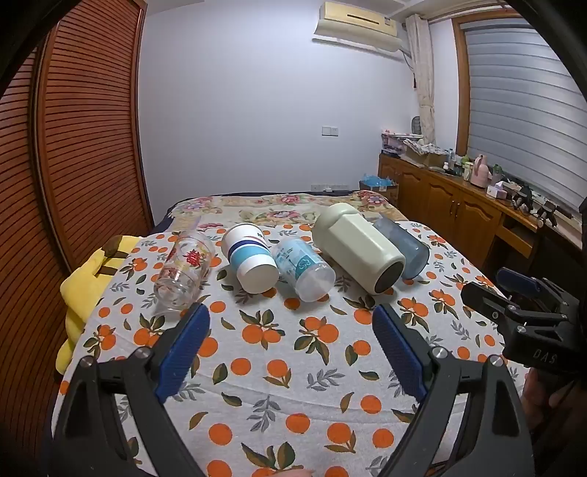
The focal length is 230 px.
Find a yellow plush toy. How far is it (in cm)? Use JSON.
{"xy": [101, 270], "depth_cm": 43.9}
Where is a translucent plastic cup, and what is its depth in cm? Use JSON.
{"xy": [184, 270], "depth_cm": 25.1}
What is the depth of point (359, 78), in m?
1.75
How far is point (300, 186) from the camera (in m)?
2.27
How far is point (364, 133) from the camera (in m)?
2.07
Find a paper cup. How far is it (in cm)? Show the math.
Pixel: (245, 247)
Edges: (231, 267), (269, 248)
Apparent span = √((269 − 231)² + (267 − 248)²) = 42 px
True span ≈ 5.4 cm
Depth = focal length × true span / apparent span = 230 × 5.4 / 42 = 29.6 cm
